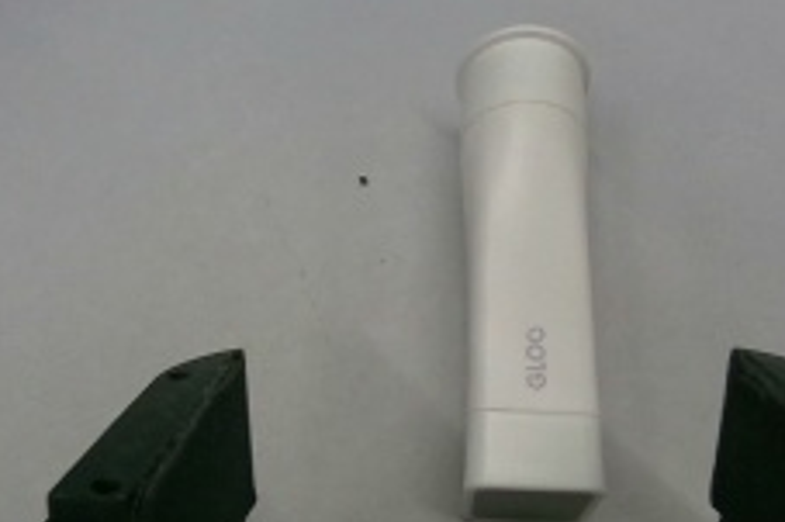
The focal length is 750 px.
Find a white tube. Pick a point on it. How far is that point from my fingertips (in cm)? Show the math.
Where the fingertips would meet: at (480, 392), depth: about 11.2 cm
White tube: at (530, 288), depth: about 11.8 cm
Forward = object depth - fingertip depth = 11.8 - 11.2 = 0.6 cm
Right of the fingertips: about 0.8 cm
Down from the fingertips: about -1.6 cm
Total distance = sqrt(forward^2 + right^2 + down^2) = sqrt(0.6^2 + 0.8^2 + (-1.6)^2) = 1.9 cm
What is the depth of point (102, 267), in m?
0.148
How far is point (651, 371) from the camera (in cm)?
13.4
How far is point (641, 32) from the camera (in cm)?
17.7
